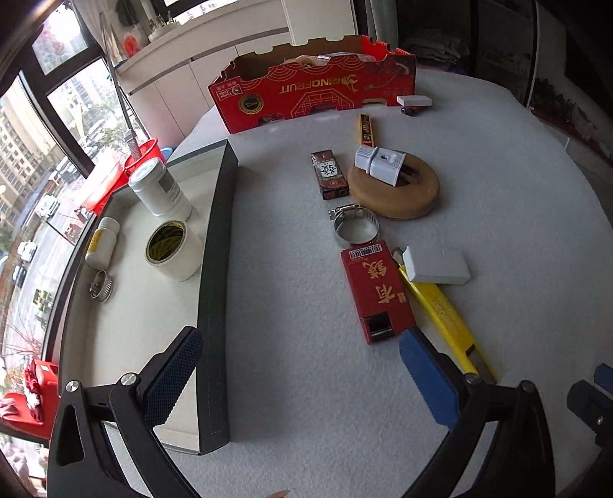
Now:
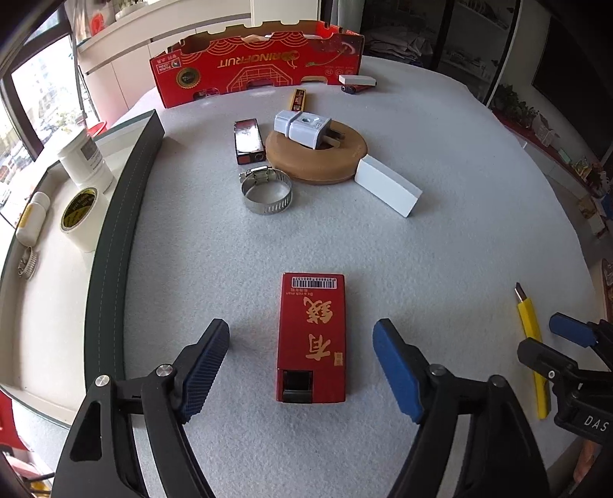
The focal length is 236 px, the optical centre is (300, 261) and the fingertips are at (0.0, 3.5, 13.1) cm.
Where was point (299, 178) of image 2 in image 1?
[384, 215]
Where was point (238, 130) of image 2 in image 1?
[317, 163]
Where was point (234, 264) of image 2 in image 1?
[333, 297]
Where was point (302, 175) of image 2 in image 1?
[386, 212]
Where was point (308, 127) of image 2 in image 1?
[388, 165]
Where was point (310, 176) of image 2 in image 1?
[393, 213]
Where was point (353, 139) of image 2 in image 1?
[426, 173]
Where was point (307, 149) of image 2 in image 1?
[388, 186]
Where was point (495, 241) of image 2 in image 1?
[550, 262]
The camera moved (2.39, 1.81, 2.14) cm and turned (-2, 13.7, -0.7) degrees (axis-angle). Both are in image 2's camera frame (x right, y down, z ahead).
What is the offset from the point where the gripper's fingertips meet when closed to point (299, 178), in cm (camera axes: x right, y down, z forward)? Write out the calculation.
Match in image 1: (384, 215)
Lens distortion: small
With the camera's turn undone = (384, 215) rotated by (2, -13.7, 0.7) degrees = (325, 210)
Parallax in y = 210 - 178 = 32 px
Pixels from centre = 210 - 261 = -51 px
Depth = (focal length * move down - pixels from centre * move ahead) / parallax = (236 * 1.81 - (-51) * 2.14) / 32 = (427.16 - (-109.14)) / 32 = 536.3 / 32 = 16.8 cm
Right of the camera ≈ -0.1 cm
Down from the camera ≈ -6.2 cm
From the fingertips = (right, down, depth) - fingertips = (-0.1, -6.2, 16.8) - (0.0, 3.5, 13.1) = (-0.1, -9.7, 3.7) cm
Between the fingers? no
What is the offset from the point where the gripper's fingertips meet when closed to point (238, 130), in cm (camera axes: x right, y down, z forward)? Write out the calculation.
Match in image 1: (317, 163)
Lens distortion: too large to triangulate
Estimated depth ≈ 18.8 cm
Right of the camera ≈ -5.7 cm
Down from the camera ≈ -12.1 cm
From the fingertips = (right, down, depth) - fingertips = (-5.7, -12.1, 18.8) - (0.0, 3.5, 13.1) = (-5.7, -15.6, 5.7) cm
Between the fingers? no
